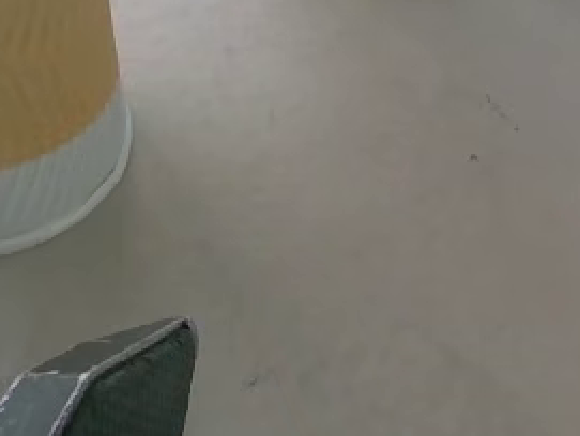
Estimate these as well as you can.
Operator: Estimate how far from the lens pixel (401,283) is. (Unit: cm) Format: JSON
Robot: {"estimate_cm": 18.6}
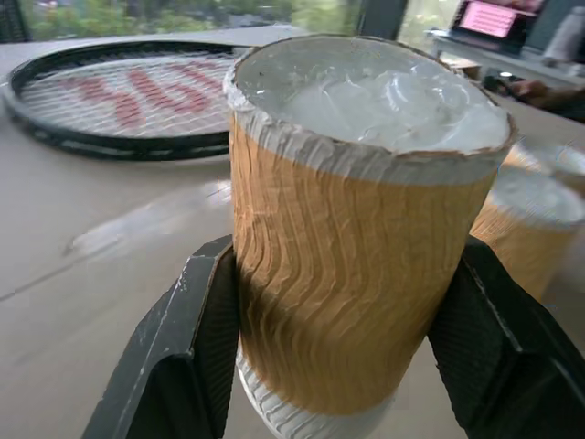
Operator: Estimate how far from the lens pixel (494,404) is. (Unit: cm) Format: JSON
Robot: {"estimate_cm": 6.2}
